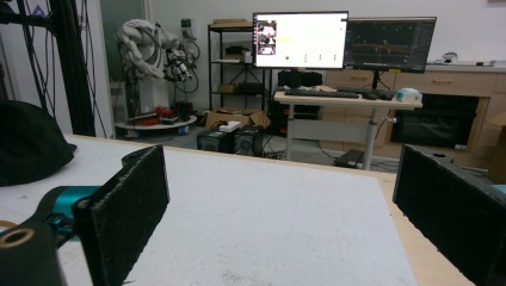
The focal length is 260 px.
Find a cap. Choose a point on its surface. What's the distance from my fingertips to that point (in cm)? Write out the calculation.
Where the fingertips would meet: at (273, 157), depth ~ 11.2 cm
Cap: at (30, 143), depth ~ 40.1 cm
Ahead = object depth - fingertip depth = 40.1 - 11.2 = 28.9 cm
Right of the fingertips ~ -35.6 cm
Down from the fingertips ~ -0.5 cm
Distance = sqrt(ahead**2 + right**2 + down**2) = sqrt(28.9**2 + (-35.6)**2 + (-0.5)**2) = 45.9 cm
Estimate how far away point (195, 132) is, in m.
3.15
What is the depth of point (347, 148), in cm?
262.7
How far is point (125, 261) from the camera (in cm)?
6.7
